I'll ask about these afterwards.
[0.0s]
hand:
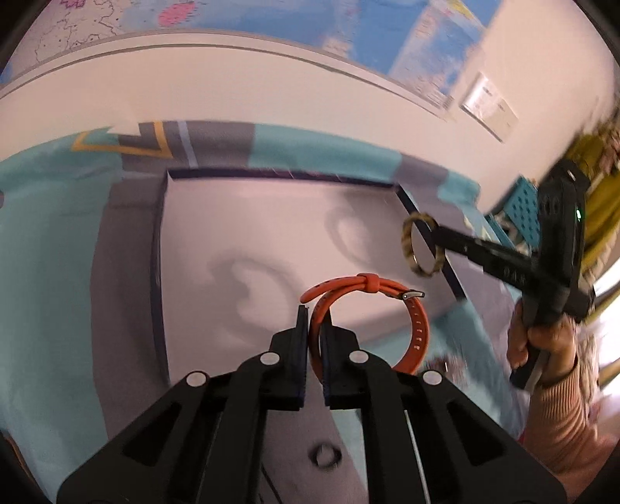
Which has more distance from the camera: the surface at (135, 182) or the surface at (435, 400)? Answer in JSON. {"estimate": "surface at (135, 182)"}
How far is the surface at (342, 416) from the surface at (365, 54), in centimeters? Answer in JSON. {"estimate_cm": 38.2}
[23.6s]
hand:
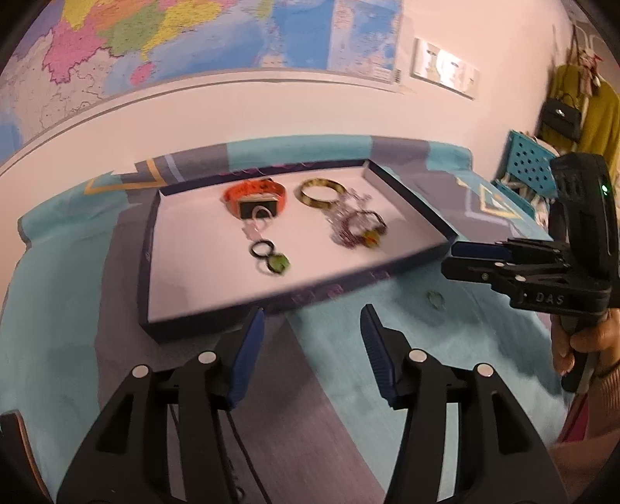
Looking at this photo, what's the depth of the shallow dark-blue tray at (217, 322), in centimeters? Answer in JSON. {"estimate_cm": 15.0}
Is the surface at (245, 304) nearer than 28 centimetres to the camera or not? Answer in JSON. {"estimate": true}
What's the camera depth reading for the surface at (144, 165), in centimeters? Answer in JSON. {"estimate_cm": 26.4}
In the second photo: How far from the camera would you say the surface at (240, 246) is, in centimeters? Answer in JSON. {"estimate_cm": 22.1}
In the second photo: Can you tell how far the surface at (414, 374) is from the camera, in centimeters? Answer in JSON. {"estimate_cm": 6.8}
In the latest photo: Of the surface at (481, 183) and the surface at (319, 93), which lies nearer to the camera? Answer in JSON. {"estimate": "surface at (319, 93)"}
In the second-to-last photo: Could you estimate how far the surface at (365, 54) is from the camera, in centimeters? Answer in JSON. {"estimate_cm": 22.0}
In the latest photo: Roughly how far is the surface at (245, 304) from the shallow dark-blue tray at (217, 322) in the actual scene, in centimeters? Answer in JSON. {"estimate_cm": 2.6}
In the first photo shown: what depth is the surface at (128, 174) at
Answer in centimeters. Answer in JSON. {"estimate_cm": 20.8}
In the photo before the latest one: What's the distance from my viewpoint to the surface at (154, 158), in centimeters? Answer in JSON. {"estimate_cm": 22.4}
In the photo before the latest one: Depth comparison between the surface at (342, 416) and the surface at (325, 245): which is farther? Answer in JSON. {"estimate": "surface at (325, 245)"}
